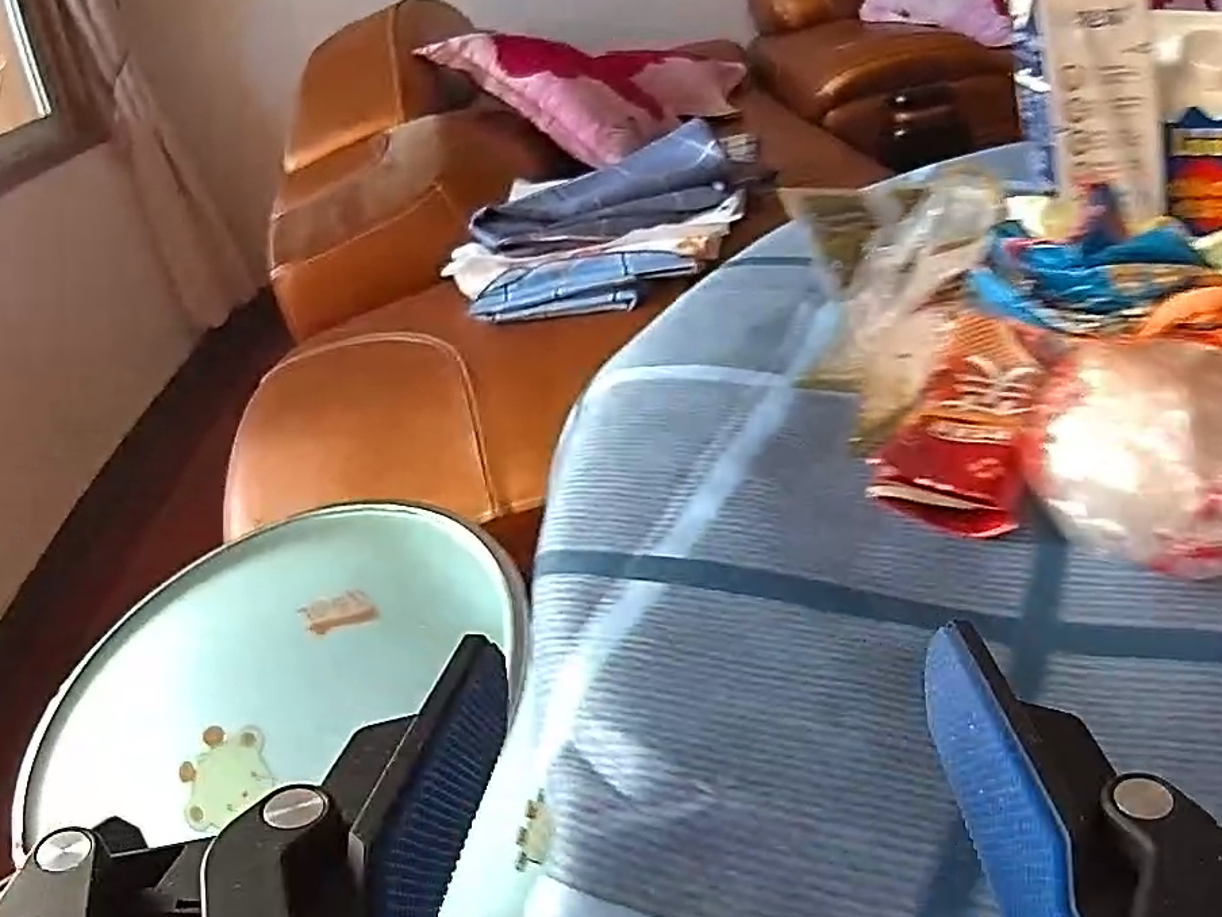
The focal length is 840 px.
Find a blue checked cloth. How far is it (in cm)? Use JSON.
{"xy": [595, 279], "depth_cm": 95.2}
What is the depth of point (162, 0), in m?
2.030
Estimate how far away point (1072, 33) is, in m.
0.283
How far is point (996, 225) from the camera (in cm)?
19.1
